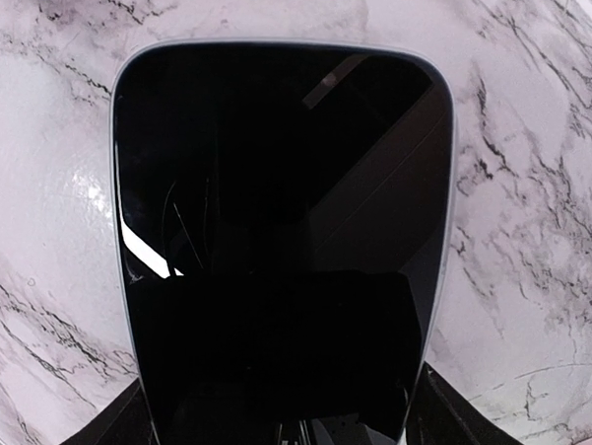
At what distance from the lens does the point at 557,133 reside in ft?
0.284

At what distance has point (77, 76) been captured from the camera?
0.078m

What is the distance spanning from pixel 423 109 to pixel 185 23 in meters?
0.068

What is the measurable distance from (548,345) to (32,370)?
7.77 inches

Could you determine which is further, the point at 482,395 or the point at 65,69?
the point at 482,395

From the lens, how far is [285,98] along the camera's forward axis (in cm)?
7.7

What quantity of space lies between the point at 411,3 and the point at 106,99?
9.0 centimetres

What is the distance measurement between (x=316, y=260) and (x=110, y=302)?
6.2 centimetres

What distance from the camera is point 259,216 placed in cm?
8.1

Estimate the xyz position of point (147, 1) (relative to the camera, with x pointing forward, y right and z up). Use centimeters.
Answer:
(7.5, -4.1, 6.2)

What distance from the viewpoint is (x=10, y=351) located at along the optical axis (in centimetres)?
9.2

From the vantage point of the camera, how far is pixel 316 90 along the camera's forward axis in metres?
0.078

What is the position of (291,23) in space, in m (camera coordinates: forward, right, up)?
(0.079, -0.001, 0.052)

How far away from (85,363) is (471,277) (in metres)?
0.128

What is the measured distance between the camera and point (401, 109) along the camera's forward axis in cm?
8.1

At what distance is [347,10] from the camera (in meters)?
0.079

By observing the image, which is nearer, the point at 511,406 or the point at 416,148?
the point at 416,148

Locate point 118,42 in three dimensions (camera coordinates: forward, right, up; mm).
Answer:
(77, -49, 50)

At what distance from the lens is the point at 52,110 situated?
0.079 meters

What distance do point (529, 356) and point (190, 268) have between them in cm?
12.2
